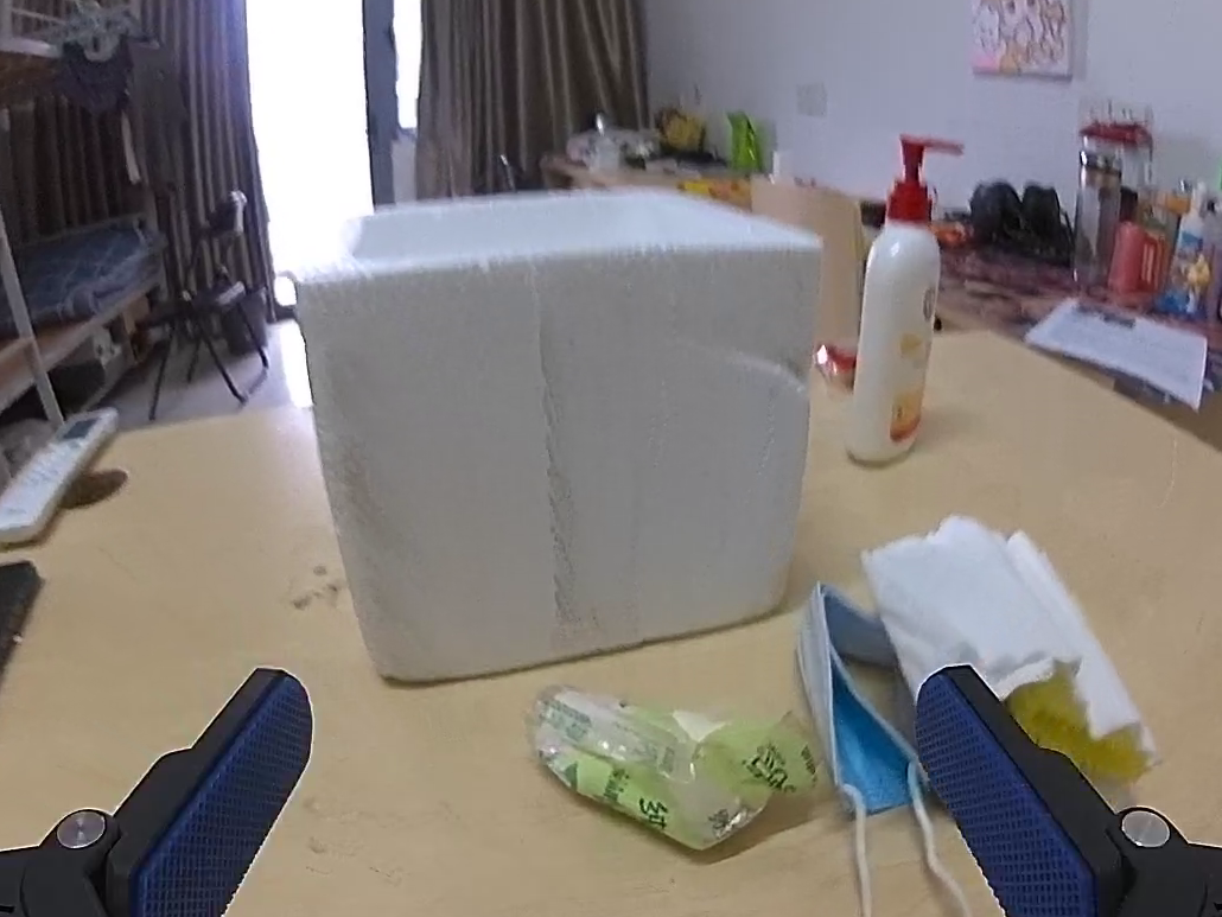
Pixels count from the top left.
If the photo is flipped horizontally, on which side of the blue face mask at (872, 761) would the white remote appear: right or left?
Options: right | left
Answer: right
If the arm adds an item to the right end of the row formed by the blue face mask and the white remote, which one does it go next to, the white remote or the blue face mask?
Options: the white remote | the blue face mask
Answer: the blue face mask
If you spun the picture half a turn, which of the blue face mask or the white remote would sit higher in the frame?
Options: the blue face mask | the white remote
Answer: the blue face mask
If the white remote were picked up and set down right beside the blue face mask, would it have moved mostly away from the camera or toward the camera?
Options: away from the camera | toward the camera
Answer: toward the camera
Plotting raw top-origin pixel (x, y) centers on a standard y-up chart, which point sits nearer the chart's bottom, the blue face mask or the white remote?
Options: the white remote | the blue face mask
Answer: the white remote
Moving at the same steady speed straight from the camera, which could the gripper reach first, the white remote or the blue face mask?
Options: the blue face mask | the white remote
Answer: the blue face mask
